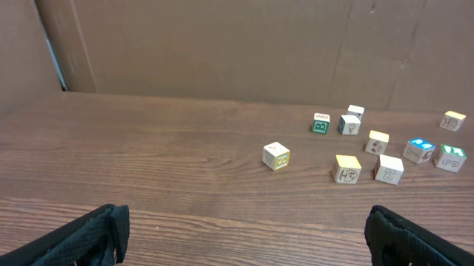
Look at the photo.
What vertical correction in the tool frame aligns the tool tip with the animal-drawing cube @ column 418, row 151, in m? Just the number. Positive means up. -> -0.130
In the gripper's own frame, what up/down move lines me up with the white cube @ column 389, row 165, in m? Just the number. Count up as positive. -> -0.126
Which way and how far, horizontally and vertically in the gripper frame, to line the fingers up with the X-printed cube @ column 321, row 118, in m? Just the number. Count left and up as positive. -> [-0.167, -0.112]
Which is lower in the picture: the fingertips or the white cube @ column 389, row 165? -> the fingertips
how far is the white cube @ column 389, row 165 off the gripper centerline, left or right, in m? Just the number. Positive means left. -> -0.223
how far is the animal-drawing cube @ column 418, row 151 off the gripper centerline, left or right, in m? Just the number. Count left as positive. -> -0.303
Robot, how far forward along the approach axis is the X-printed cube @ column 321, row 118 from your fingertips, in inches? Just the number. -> 14.7
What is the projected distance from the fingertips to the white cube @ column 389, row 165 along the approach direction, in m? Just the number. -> 0.225
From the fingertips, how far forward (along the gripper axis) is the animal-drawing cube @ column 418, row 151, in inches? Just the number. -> 10.8
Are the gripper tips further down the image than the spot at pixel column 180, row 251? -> no
